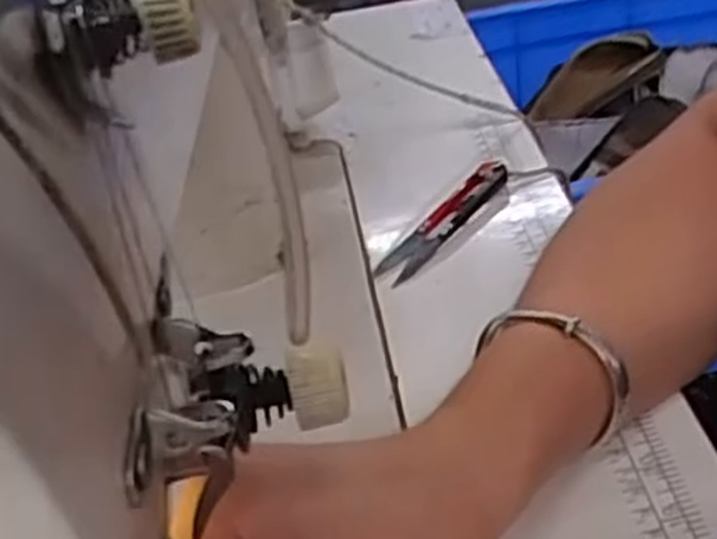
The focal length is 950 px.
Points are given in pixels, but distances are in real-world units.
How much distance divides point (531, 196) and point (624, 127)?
0.872 feet

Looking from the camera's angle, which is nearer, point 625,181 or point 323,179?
point 625,181

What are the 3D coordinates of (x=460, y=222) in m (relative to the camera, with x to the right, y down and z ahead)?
(0.052, -0.024, 0.484)

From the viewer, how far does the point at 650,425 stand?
0.354m

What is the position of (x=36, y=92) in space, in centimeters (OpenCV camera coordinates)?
(-5.3, -2.9, 16.8)

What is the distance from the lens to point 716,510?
0.320 meters

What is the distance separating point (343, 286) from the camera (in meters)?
0.467

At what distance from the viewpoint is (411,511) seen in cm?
25.8

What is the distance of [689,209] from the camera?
1.189 ft

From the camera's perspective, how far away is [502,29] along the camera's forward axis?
89.6 cm

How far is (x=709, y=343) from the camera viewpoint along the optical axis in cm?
36.0

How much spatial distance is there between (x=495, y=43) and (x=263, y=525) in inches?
28.56

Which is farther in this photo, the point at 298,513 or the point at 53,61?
the point at 298,513

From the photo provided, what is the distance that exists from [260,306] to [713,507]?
250 millimetres

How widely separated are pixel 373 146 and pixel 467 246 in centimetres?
13.0

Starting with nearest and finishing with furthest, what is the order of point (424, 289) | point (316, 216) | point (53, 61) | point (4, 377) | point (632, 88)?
point (4, 377)
point (53, 61)
point (424, 289)
point (316, 216)
point (632, 88)

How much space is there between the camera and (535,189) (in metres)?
0.496

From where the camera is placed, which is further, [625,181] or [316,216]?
[316,216]

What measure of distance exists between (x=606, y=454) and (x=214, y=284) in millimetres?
222

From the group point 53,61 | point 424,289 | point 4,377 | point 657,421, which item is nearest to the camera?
point 4,377

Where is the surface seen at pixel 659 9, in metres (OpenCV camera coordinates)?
(0.288, -0.250, 0.901)

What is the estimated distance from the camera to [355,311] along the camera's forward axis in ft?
1.480

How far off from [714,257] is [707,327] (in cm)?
2.7
